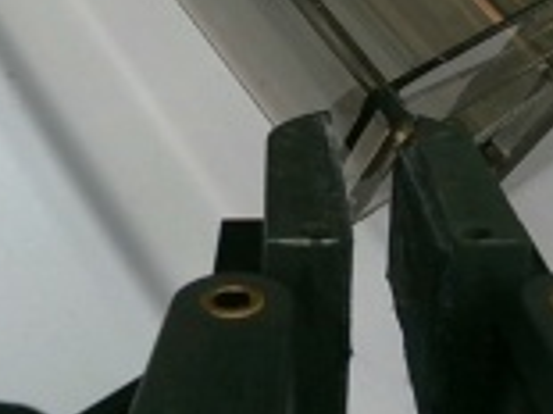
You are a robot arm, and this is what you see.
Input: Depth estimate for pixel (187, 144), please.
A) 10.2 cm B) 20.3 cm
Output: B)
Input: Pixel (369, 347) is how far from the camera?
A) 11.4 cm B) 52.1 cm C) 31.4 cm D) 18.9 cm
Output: D)
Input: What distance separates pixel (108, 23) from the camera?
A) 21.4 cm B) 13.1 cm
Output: A)
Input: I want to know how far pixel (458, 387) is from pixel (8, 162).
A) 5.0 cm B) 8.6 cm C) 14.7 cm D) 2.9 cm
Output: C)
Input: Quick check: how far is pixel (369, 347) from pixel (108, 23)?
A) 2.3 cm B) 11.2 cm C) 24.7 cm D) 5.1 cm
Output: B)
